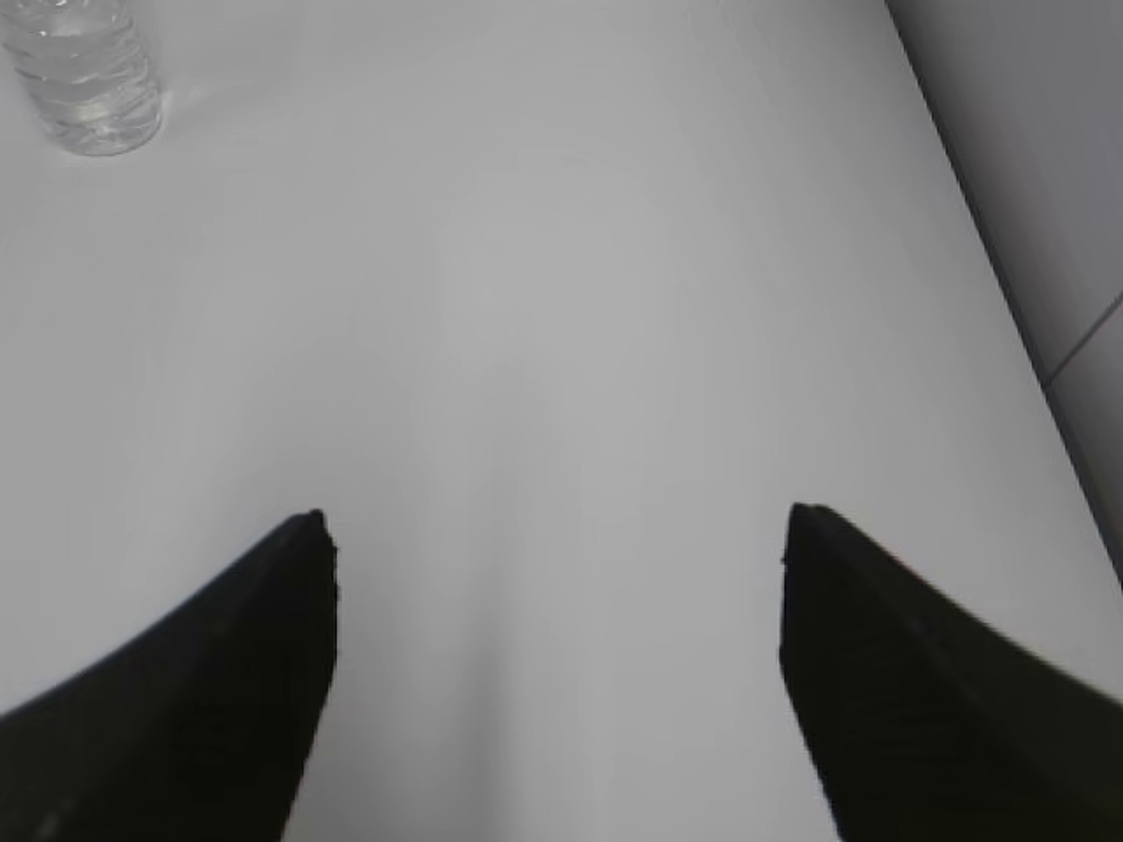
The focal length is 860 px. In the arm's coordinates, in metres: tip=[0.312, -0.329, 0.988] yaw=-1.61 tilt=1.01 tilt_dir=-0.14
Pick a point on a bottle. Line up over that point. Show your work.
Bottle: pixel (79, 53)
Where the gripper would land: (447, 812)
Error right in the image ≈ -0.206 m
Error up in the image ≈ 0.343 m
Image right, in the arm's axes = (cos(yaw), sin(yaw)) = (cos(-1.61), sin(-1.61)) = (-0.039, -0.999)
Image up, in the arm's axes = (-sin(yaw), cos(yaw)) = (0.999, -0.039)
Move = error right * image right + error up * image up = -0.206 * (-0.039, -0.999) + 0.343 * (0.999, -0.039) = (0.351, 0.192) m
Goal = tip + move = (0.312, -0.329) + (0.351, 0.192) = (0.663, -0.137) m
Distance to move = sqrt(0.351^2 + 0.192^2) = 0.400 m
Lined up to begin with (within 0.02 m)? 0.400 >= 0.02, so no
